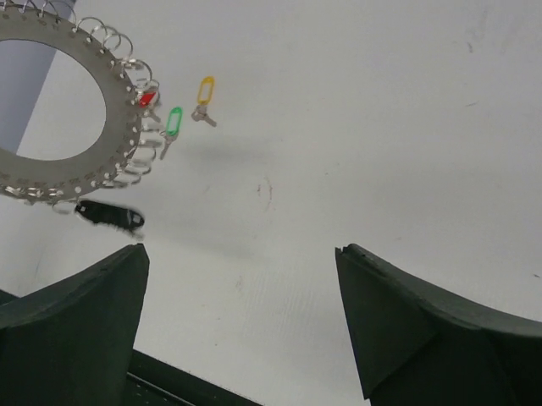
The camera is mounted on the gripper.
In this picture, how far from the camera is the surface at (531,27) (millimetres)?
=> 385
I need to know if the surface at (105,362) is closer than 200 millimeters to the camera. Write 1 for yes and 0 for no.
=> 1
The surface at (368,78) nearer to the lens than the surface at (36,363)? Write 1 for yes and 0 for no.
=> 0
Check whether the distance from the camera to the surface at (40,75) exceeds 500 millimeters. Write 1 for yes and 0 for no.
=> 1
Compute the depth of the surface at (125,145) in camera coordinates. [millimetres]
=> 267
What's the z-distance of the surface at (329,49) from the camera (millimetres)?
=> 479
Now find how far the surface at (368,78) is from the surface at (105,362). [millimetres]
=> 426
